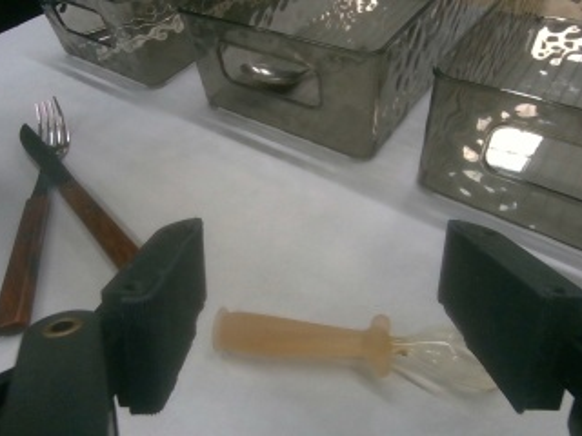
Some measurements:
Find the pale orange handle and give the pixel. Don't guess: give 'None' if it isn't shown. -> column 302, row 338
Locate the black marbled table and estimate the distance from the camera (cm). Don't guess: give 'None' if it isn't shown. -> None
In this picture, how far from the camera is the white table seen at column 284, row 218? Don't guess: give 'None' if it isn't shown. -> Close to 24.0 centimeters.
